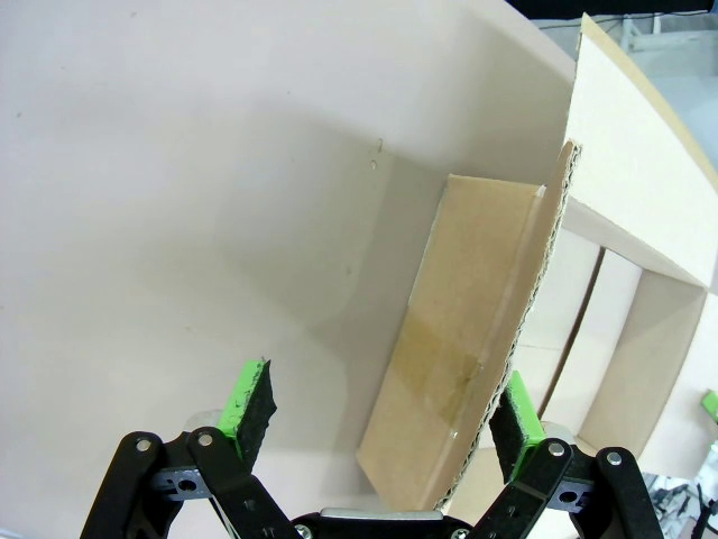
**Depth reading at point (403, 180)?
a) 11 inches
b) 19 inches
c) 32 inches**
a

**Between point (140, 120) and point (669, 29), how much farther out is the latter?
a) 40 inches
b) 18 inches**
a

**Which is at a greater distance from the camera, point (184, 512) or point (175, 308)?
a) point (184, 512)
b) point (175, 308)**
a

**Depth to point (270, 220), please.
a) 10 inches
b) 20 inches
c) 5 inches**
a

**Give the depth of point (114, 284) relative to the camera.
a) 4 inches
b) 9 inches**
b

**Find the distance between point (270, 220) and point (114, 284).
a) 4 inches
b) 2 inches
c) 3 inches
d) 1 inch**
a

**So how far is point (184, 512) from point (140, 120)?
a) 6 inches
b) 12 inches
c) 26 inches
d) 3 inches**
b

